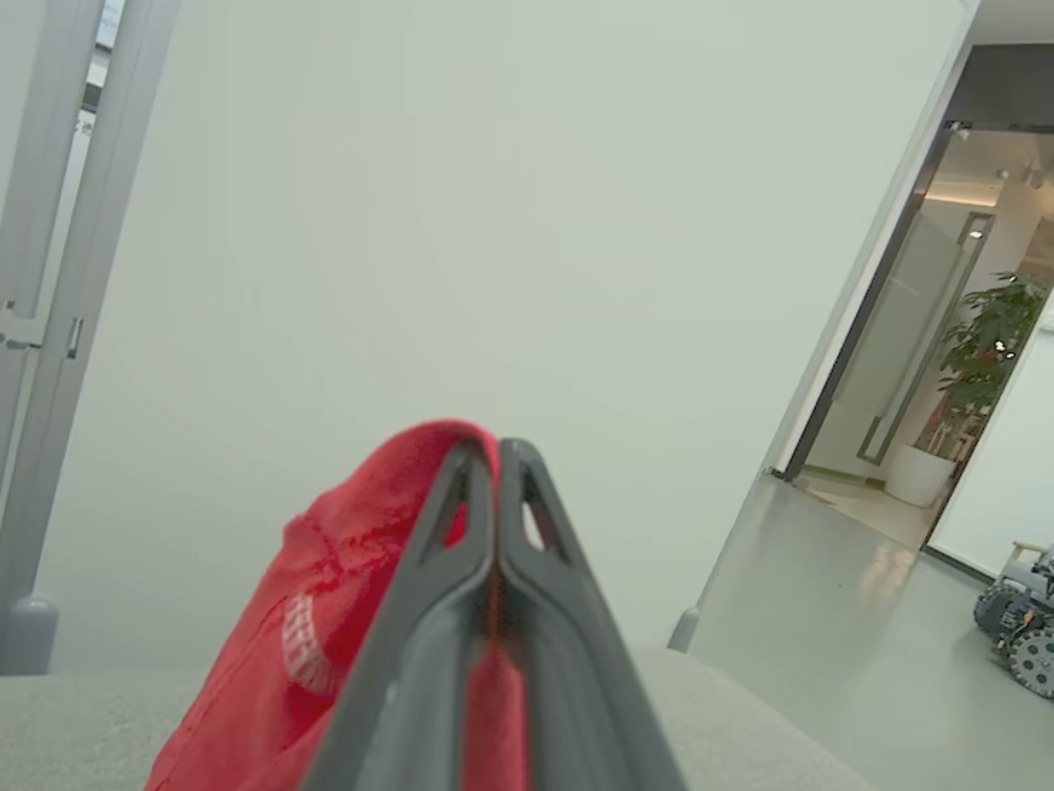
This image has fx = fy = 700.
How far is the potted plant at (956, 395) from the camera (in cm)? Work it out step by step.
Actual size ≈ 128.6 cm
Endpoints: (905, 501), (1016, 273)
Apparent size = √((1016 - 905)² + (501 - 273)²) = 254 px
Distance from the camera = focal length × actual size / apparent size = 700 × 128.6 / 254 = 354.4 cm
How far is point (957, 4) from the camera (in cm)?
95.9
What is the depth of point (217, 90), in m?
0.56
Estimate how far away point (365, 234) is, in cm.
66.2
